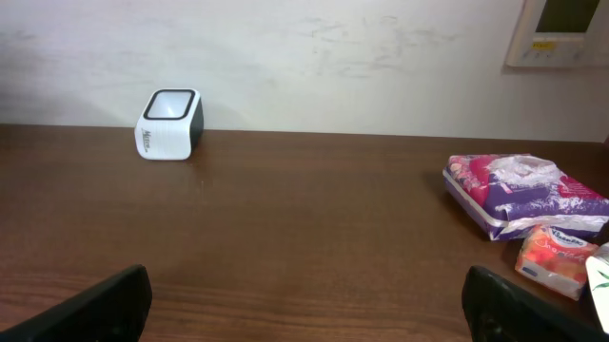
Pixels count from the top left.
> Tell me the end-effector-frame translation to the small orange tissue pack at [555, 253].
Shift 10.0 in to the right, 5.2 in down and 6.9 in forward.
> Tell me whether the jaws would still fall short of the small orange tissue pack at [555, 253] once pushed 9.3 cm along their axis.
yes
